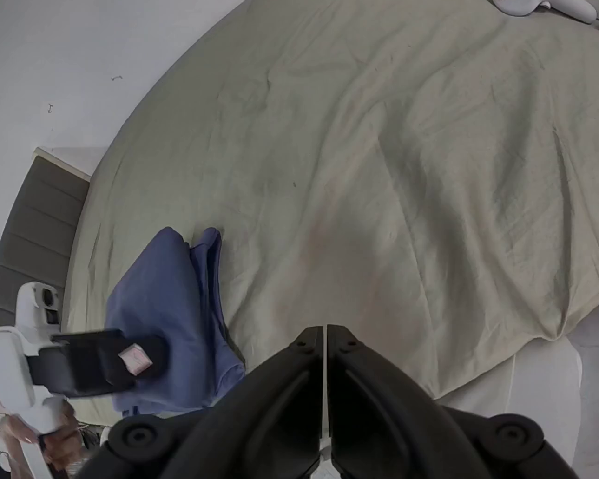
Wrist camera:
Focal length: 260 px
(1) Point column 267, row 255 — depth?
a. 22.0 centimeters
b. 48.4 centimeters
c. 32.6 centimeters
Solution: a.
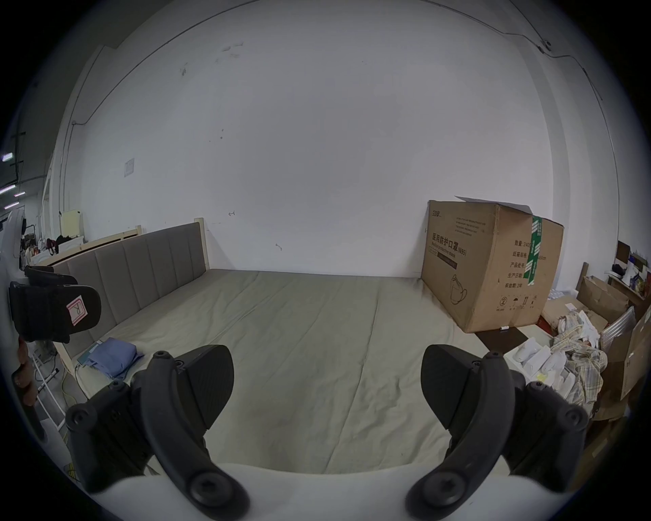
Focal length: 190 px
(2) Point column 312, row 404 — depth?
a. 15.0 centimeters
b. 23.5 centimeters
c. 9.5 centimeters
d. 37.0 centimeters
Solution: d.
